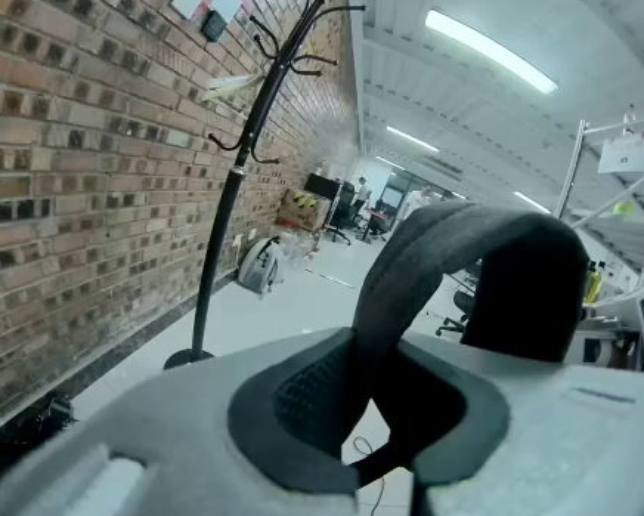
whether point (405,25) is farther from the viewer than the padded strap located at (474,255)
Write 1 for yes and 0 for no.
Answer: 1
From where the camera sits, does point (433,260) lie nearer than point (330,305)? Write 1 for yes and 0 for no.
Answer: 1
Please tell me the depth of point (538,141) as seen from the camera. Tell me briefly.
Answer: Close to 200.5 cm.
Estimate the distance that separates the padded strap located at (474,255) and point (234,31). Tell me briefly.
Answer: Around 110.5 cm, point to point.
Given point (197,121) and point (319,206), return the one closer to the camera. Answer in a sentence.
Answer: That's point (197,121).
